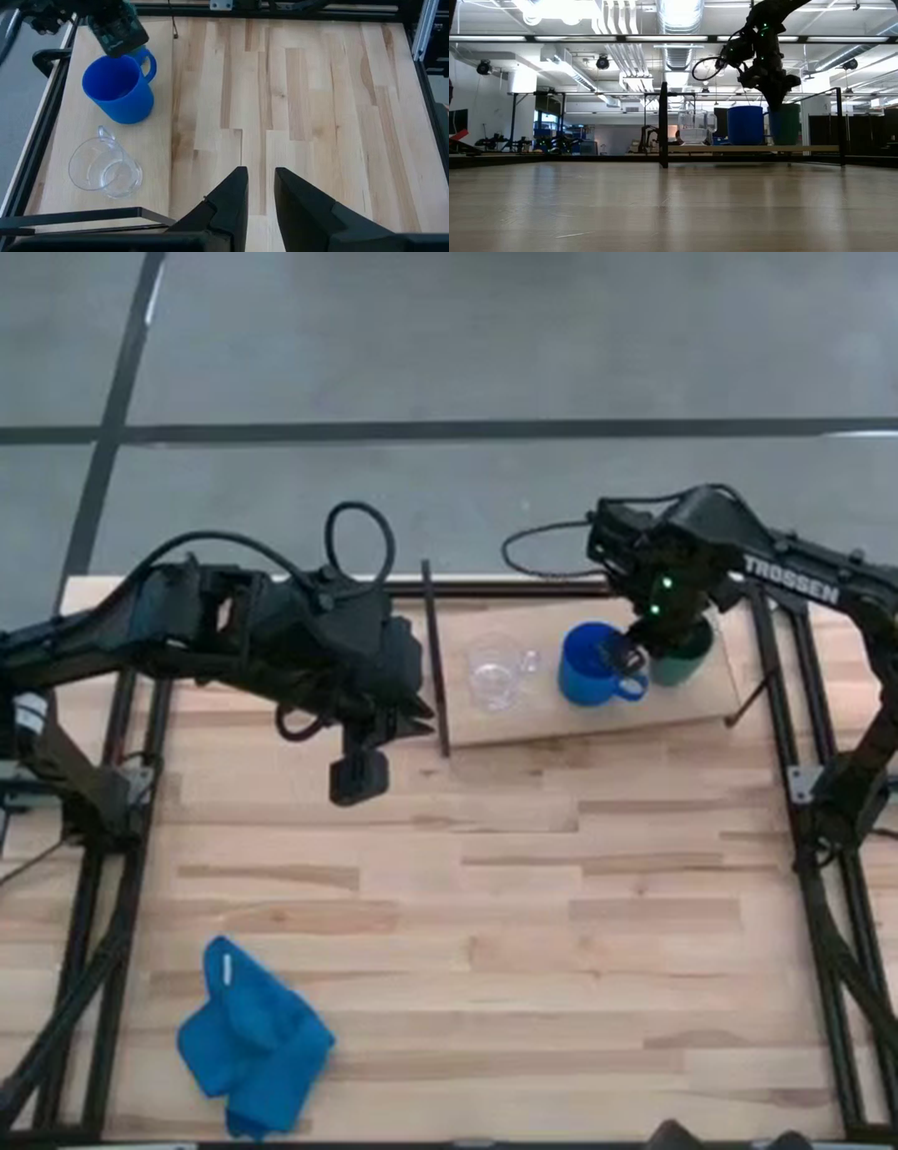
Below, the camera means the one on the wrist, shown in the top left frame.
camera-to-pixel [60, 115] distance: 19.1 inches
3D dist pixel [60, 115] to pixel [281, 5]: 20.0 inches
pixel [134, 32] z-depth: 13.0 inches
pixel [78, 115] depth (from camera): 19.1 inches
